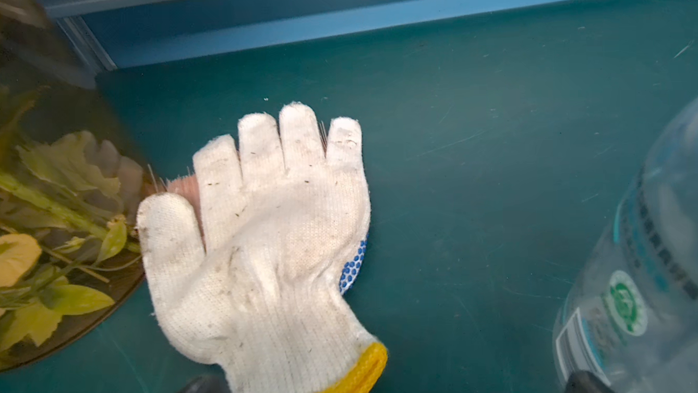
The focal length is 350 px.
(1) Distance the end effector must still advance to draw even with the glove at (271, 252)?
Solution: 3 in
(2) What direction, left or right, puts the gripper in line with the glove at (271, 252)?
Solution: left
